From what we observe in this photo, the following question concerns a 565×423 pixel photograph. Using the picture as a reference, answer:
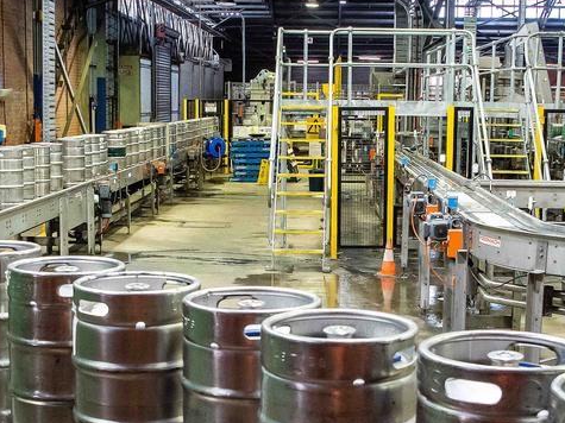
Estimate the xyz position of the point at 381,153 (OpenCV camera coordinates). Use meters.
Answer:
(1.77, -1.03, 16.63)

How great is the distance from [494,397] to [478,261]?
23.2 ft

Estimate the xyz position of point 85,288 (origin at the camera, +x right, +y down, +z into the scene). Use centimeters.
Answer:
(-58, 22, 270)

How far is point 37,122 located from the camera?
56.7 feet

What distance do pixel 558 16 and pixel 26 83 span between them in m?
20.3

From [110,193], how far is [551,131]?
7408 mm

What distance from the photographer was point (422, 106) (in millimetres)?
11974

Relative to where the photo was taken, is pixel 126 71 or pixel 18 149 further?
pixel 126 71

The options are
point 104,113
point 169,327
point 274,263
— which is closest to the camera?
point 169,327

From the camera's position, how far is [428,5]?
21.8 m

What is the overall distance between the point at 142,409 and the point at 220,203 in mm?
15819

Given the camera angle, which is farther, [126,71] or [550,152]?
[126,71]

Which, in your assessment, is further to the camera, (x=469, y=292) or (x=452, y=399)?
(x=469, y=292)

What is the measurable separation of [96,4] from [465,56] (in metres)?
10.6

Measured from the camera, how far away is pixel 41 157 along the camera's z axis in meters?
8.98

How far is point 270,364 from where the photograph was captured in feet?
7.21

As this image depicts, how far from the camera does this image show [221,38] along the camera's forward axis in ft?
131

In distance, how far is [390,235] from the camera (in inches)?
459

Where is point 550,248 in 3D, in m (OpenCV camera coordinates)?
(1.43, 0.20, 4.94)

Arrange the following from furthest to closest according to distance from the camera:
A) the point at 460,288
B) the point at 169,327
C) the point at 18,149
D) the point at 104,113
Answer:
1. the point at 104,113
2. the point at 18,149
3. the point at 460,288
4. the point at 169,327

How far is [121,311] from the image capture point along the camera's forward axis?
2633mm

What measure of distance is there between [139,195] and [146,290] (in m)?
12.5

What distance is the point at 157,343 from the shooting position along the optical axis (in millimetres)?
2671
